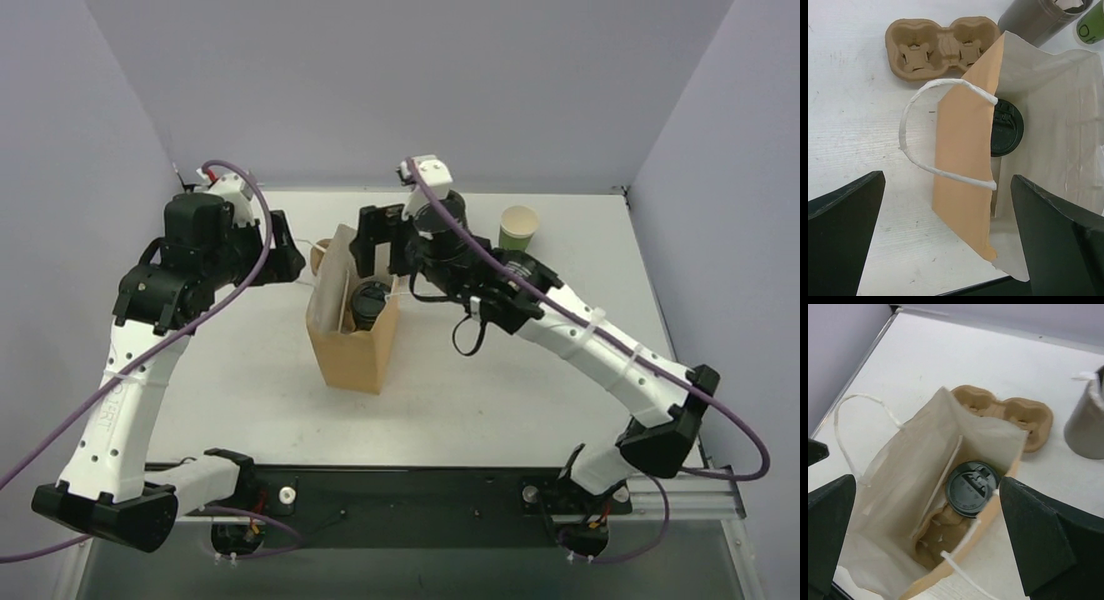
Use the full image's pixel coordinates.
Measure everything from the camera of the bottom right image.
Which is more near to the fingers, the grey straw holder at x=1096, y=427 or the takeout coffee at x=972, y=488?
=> the takeout coffee
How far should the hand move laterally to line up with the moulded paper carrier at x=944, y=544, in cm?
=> right 2.6cm
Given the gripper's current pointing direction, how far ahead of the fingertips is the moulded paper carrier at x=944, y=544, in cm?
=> about 7.3cm
